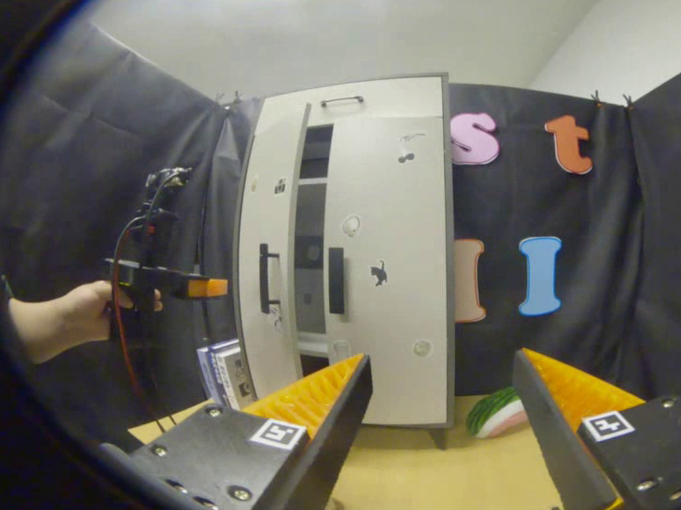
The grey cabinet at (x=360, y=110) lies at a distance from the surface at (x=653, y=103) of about 1160 mm.
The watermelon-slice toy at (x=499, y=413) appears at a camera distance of 605 mm.
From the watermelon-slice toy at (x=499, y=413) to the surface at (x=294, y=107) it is 1102 mm.
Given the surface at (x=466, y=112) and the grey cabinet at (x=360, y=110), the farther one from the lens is the surface at (x=466, y=112).
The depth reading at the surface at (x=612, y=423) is 47 mm.
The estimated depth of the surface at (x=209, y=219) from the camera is 1097 mm.
